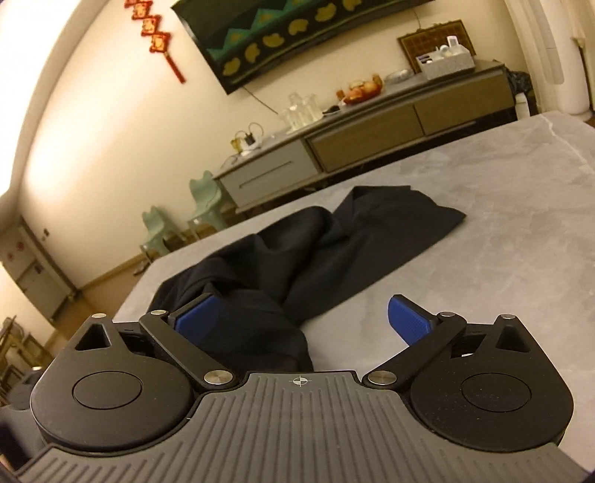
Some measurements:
What is the depth value of point <165, 170>?
approximately 7.0 ft

Give me the range from the camera to point <424, 85>.
approximately 3.6 ft

Can you tell if point <420, 41> is more than 1.7 ft away from the camera? Write 1 for yes and 0 for no.
1

